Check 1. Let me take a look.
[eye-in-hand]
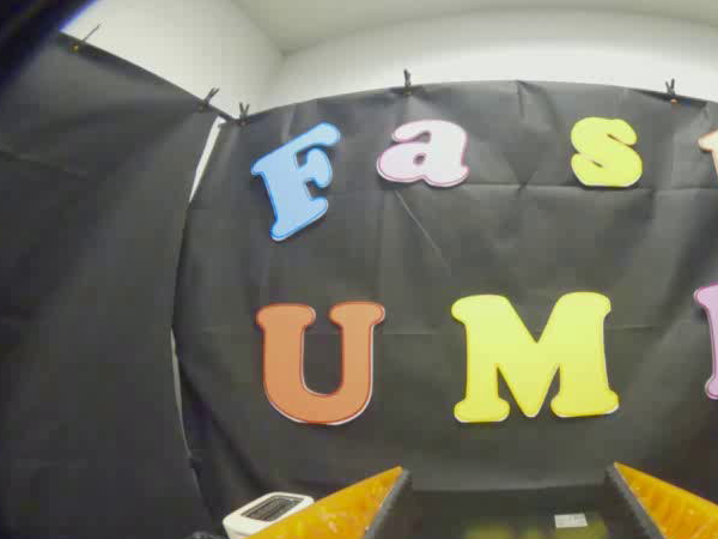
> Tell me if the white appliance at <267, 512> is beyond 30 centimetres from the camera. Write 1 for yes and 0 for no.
1
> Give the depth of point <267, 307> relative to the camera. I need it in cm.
90.7 centimetres.
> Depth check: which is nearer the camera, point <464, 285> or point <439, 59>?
Point <464, 285>.
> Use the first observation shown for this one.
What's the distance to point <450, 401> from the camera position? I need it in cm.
70.4 centimetres.
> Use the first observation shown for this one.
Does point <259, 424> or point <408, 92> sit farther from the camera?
Point <408, 92>.
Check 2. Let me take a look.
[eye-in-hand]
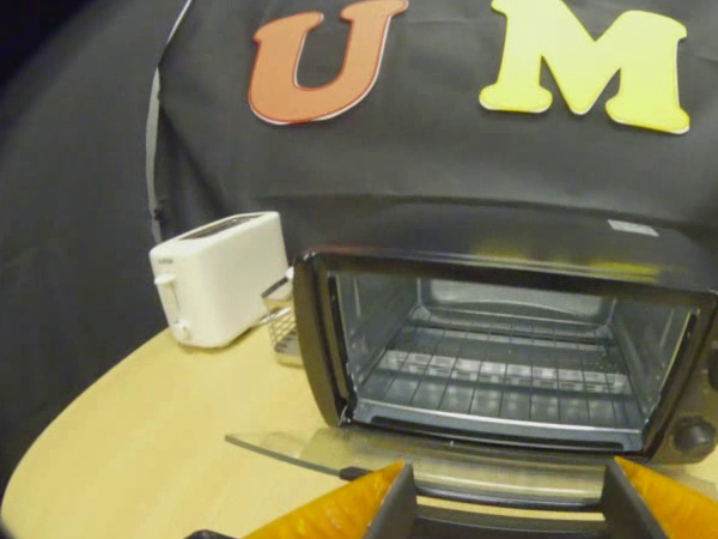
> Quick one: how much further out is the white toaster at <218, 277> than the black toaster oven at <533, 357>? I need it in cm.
15.0 centimetres.
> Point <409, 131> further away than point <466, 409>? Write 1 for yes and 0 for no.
1
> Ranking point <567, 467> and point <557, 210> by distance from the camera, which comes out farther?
Point <557, 210>.
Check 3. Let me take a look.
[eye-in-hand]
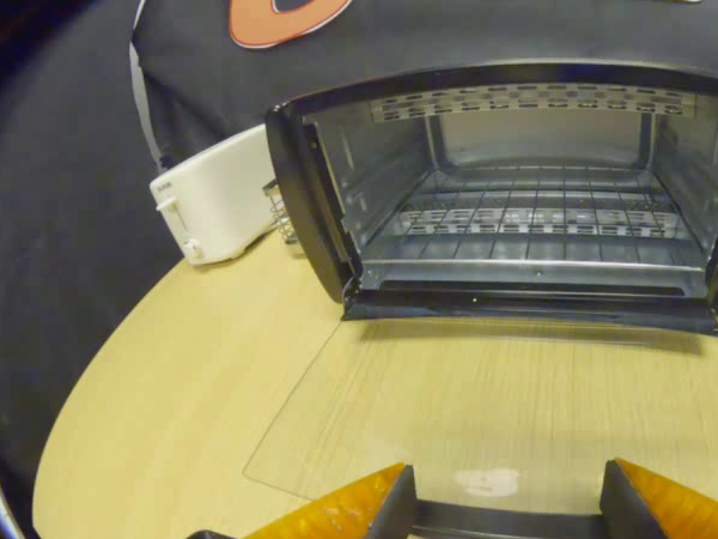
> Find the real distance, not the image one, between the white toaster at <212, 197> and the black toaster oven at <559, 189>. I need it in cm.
40.5 centimetres.
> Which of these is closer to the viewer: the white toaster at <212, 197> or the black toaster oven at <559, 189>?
The black toaster oven.
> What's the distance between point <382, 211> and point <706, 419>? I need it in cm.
28.6 centimetres.
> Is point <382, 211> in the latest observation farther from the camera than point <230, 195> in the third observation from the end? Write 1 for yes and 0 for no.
0
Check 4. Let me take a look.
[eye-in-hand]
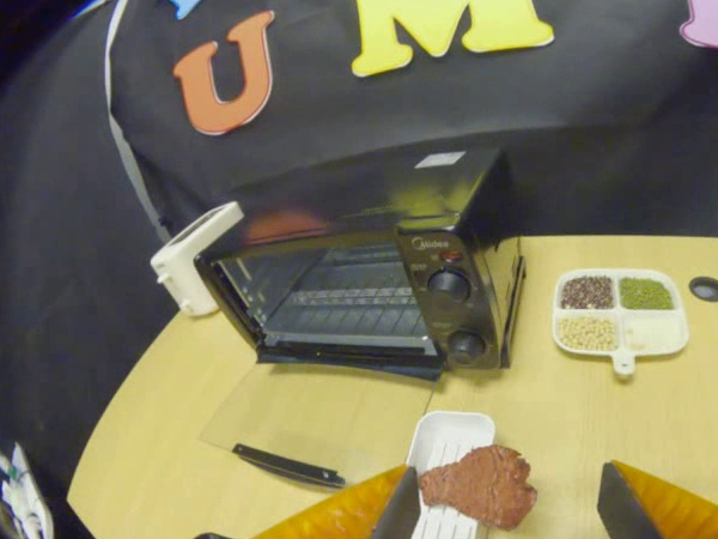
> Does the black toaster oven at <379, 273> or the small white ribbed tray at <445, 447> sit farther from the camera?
The black toaster oven.
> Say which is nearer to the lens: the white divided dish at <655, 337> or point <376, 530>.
Point <376, 530>.
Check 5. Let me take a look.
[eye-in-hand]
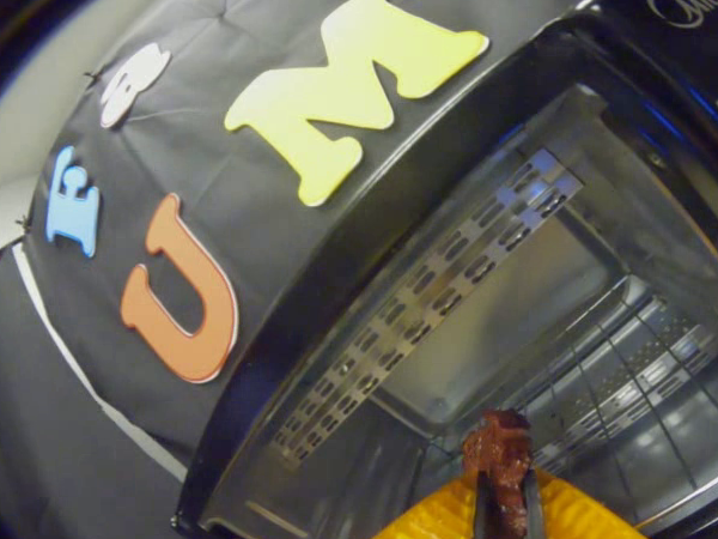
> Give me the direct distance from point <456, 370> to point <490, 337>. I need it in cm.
4.2 centimetres.
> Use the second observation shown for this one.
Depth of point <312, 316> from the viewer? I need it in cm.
27.0 centimetres.
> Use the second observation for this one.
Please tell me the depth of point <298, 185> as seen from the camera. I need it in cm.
68.3 centimetres.
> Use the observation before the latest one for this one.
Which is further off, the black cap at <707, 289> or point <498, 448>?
The black cap at <707, 289>.
